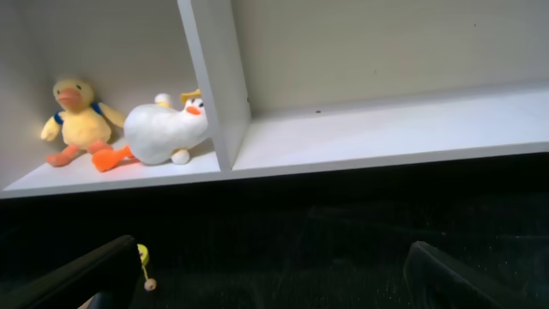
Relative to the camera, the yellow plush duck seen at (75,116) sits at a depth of 42 cm.
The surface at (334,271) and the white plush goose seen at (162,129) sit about 25 cm from each other.
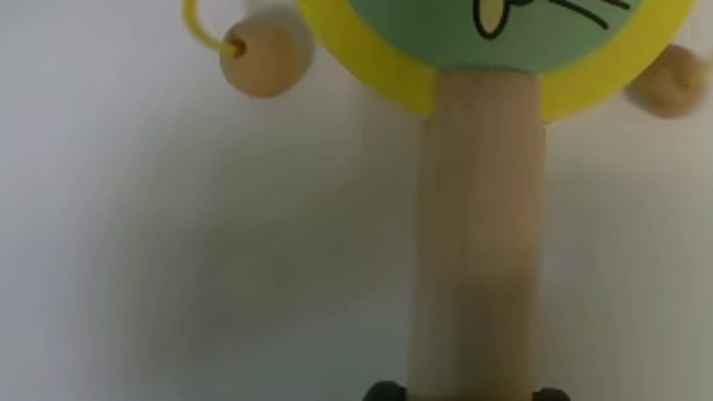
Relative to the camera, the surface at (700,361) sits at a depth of 11 cm.
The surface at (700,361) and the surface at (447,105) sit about 6 cm from each other.
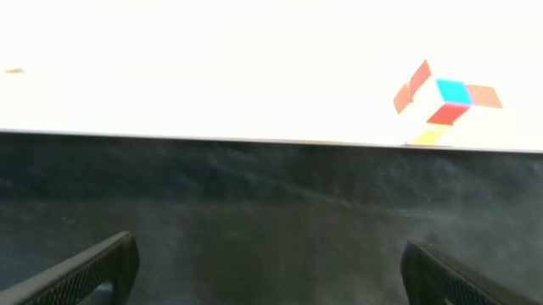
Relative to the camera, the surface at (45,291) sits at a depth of 6 cm.
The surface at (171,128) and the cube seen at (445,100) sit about 20 cm from each other.
